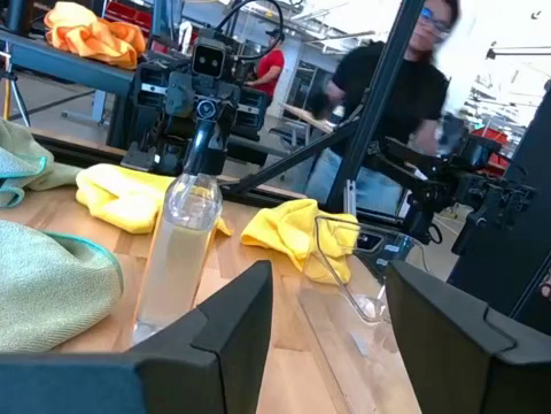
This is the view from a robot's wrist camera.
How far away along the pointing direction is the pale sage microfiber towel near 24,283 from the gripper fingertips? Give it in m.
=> 0.175 m.
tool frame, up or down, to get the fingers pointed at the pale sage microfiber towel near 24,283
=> Down.
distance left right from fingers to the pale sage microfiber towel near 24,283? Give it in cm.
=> Left by 24.2 cm.
